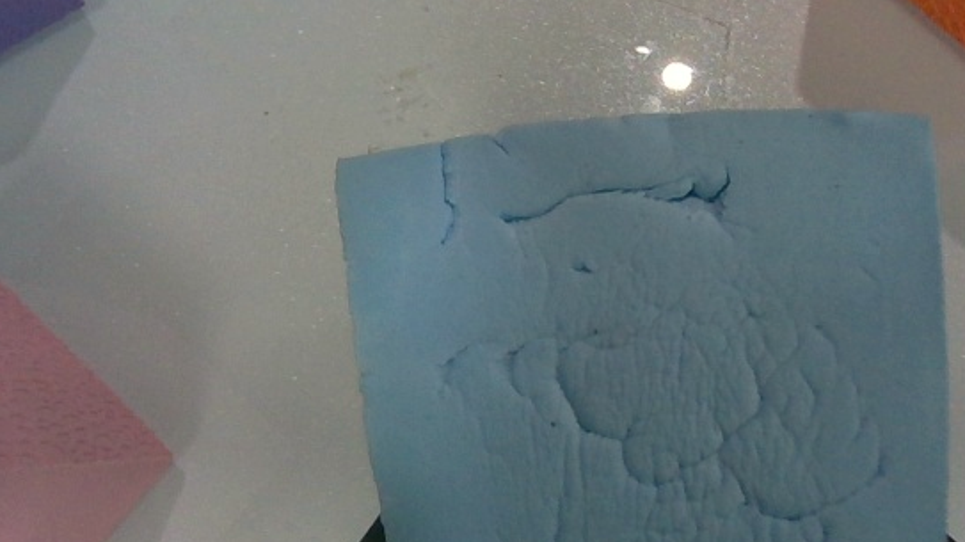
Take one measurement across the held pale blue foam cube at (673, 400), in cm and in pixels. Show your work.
True span ~ 5.5 cm
Edges: (364, 410), (947, 392)
Apparent span = sqrt((947 - 364)**2 + (410 - 392)**2) = 583 px
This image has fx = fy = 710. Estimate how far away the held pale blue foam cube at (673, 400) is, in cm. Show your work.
Depth = focal length * true span / apparent span = 710 * 5.5 / 583 = 6.7 cm
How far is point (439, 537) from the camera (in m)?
0.066
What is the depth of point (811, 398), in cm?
6.5
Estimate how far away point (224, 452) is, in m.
0.151
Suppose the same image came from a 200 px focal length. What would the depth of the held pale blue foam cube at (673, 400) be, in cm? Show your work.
Depth = focal length * true span / apparent span = 200 * 5.5 / 583 = 1.9 cm
